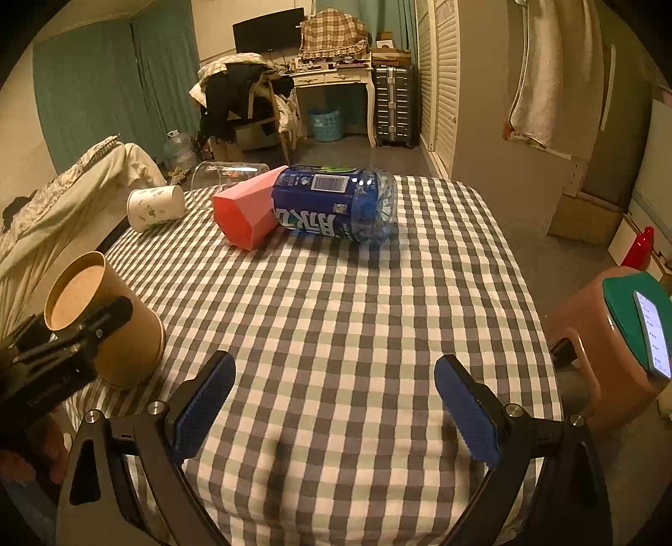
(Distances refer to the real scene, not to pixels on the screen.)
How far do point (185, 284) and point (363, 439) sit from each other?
217mm

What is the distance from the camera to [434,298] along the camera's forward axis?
0.630 ft

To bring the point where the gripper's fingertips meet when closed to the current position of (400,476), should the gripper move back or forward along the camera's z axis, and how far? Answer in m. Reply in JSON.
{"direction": "back", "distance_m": 0.020}

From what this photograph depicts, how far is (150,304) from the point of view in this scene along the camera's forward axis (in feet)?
0.715

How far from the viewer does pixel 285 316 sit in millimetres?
194

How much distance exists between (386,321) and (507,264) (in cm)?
13.8

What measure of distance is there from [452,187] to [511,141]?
2.711ft

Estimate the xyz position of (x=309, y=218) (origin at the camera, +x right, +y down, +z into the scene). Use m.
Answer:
(-0.025, -0.058, 0.231)

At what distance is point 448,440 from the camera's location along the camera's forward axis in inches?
4.71

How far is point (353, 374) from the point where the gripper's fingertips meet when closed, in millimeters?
37

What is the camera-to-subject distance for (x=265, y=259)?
0.806ft

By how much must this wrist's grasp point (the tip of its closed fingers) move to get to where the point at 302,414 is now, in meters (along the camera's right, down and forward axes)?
(-0.022, 0.043, 0.012)

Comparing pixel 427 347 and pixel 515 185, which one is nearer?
pixel 427 347

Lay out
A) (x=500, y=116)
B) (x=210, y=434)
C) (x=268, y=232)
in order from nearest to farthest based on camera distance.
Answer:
(x=210, y=434) → (x=268, y=232) → (x=500, y=116)

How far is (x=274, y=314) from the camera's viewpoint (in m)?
0.196

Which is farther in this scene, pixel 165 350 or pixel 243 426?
pixel 165 350

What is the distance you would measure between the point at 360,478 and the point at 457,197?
1.055 ft

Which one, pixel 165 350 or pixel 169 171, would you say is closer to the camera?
pixel 165 350

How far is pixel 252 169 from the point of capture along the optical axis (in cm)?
29.3

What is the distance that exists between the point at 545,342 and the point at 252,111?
1.797 meters

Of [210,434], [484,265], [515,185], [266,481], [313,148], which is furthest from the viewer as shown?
[313,148]

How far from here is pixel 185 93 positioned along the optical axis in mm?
2085

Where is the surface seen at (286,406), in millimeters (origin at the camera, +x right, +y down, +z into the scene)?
(-31, 77, 145)

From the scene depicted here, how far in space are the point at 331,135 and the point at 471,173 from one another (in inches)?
63.24

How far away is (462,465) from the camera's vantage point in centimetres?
10.7

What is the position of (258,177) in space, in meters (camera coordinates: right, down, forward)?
(-0.084, -0.112, 0.254)

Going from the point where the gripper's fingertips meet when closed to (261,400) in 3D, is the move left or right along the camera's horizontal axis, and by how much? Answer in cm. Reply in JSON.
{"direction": "left", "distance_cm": 4.9}
